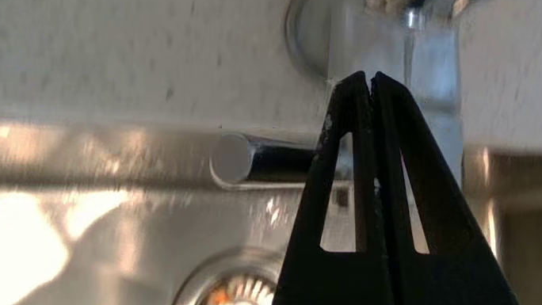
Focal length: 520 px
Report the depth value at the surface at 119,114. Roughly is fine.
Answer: The surface at 119,114 is at a depth of 23cm.
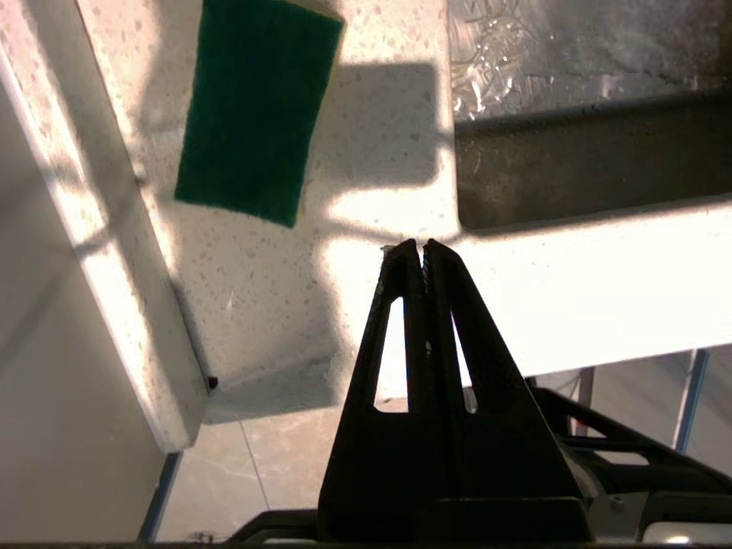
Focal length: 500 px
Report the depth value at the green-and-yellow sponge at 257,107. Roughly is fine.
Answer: The green-and-yellow sponge at 257,107 is at a depth of 22cm.
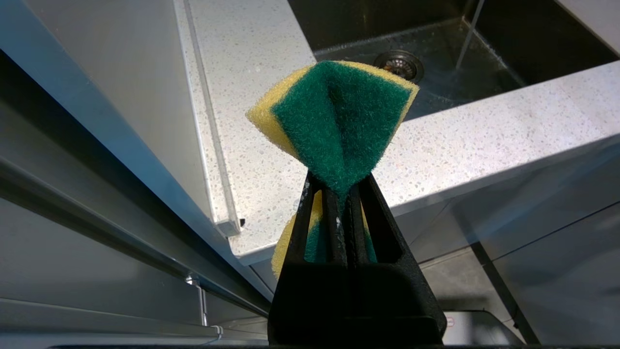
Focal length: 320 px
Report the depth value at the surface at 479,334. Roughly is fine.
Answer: The surface at 479,334 is at a depth of 82cm.
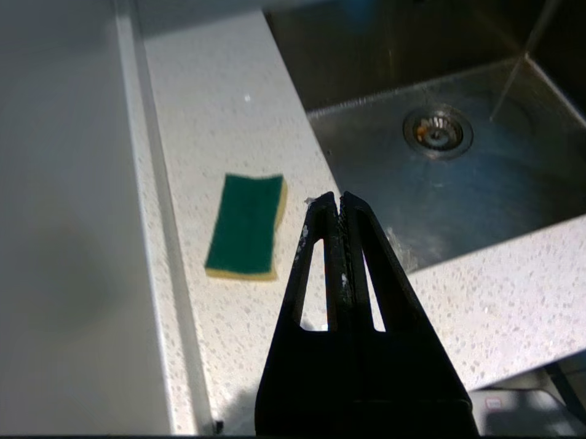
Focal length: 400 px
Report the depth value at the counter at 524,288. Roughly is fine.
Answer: The counter at 524,288 is at a depth of 32cm.
